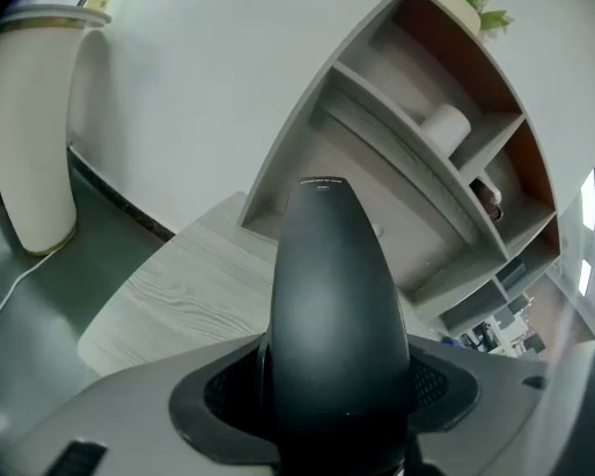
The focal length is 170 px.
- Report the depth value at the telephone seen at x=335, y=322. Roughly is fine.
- 7 cm
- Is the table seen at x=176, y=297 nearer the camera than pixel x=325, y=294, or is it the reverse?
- Pixel x=325, y=294
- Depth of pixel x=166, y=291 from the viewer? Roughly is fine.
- 20 cm
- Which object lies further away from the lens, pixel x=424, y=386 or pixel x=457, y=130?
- Pixel x=457, y=130
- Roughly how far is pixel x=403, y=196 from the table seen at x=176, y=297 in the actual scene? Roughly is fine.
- 51 cm
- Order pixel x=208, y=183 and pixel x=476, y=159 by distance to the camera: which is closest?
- Pixel x=476, y=159
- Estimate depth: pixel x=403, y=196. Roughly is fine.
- 39 cm
